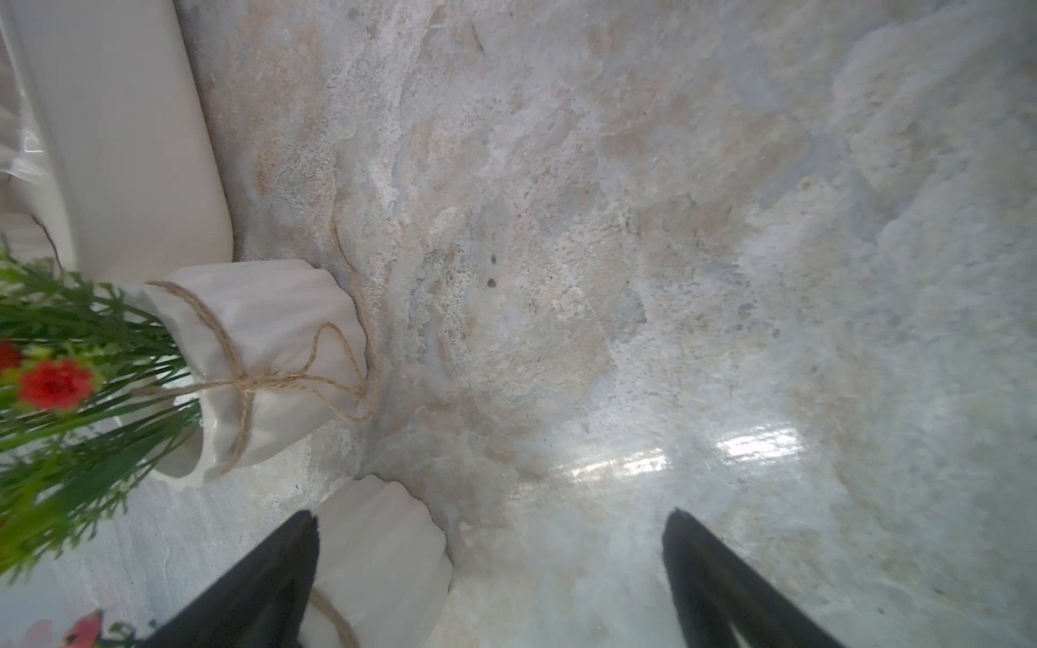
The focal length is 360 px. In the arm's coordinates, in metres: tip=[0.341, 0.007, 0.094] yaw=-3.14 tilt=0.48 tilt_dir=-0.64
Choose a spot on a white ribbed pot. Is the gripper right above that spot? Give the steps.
White ribbed pot: pixel (271, 300)
Going straight down, the gripper lands at: (571, 401)
Offset right in the image ~ -0.137 m
Offset up in the image ~ 0.044 m
Image right, in the arm's axes = (cos(yaw), sin(yaw)) = (cos(-3.14), sin(-3.14)) = (-1.000, -0.002)
Image up, in the arm's axes = (-sin(yaw), cos(yaw)) = (0.002, -1.000)
Move = offset right * image right + offset up * image up = -0.137 * (-1.000, -0.002) + 0.044 * (0.002, -1.000) = (0.137, -0.044) m
Goal = tip + move = (0.341, 0.007) + (0.137, -0.044) = (0.478, -0.037) m
Distance to move = sqrt(0.137**2 + (-0.044)**2) = 0.144 m
Lined up (within 0.02 m)? 0.144 >= 0.02, so no
